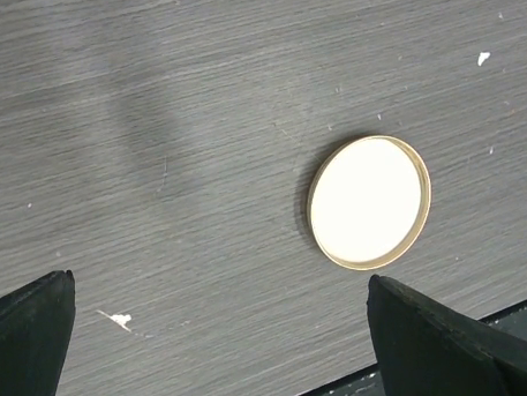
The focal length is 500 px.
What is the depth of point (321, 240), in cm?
31.2
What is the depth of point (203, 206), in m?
0.287
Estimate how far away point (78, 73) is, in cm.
24.8
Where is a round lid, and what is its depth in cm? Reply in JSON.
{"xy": [369, 202], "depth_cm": 31.7}
